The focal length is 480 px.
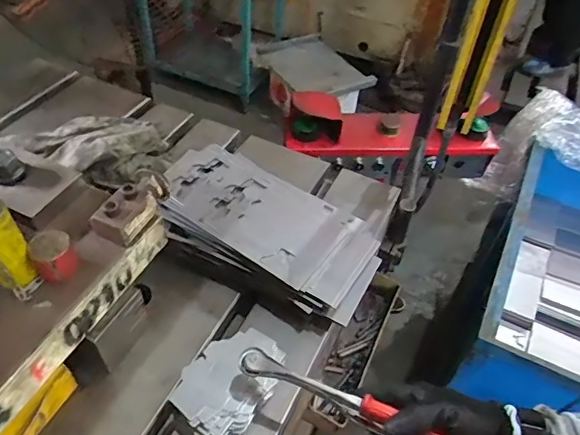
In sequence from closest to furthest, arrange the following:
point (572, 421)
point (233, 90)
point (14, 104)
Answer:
point (572, 421), point (14, 104), point (233, 90)

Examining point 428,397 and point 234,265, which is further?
point 234,265

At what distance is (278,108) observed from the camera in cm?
285.2

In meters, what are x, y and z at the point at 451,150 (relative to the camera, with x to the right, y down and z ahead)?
(0.437, -0.181, 1.301)

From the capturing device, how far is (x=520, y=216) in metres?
1.276

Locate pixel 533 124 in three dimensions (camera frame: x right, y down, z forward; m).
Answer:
(0.787, -0.300, 1.553)

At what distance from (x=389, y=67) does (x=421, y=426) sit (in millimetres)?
2628

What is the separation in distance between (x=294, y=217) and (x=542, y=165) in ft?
3.791

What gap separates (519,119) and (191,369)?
4.615 ft

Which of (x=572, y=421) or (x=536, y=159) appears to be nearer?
(x=572, y=421)

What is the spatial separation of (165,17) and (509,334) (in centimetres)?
232.1

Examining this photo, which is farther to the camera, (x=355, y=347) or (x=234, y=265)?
(x=355, y=347)

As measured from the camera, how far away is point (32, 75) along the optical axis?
0.965m

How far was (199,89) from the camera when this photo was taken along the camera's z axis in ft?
9.305

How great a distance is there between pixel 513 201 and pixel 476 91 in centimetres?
82.3

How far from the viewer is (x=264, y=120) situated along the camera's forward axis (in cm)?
289.7

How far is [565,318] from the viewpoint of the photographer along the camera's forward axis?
138.7 cm

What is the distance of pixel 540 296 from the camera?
1.412 m

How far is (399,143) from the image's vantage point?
51.94 inches

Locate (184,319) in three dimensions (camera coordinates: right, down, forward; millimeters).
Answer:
(-133, 129, 611)

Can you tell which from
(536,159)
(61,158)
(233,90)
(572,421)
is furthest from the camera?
(233,90)

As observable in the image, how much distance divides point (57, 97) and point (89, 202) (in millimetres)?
458

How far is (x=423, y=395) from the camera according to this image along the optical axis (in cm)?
45.5
